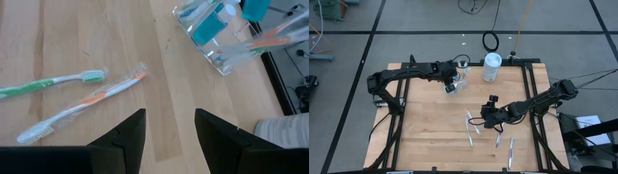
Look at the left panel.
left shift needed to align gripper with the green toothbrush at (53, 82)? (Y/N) Y
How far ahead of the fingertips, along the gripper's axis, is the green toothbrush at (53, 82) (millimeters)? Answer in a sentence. The green toothbrush at (53, 82) lies ahead of the gripper tips, along the gripper axis, by 99 millimeters.
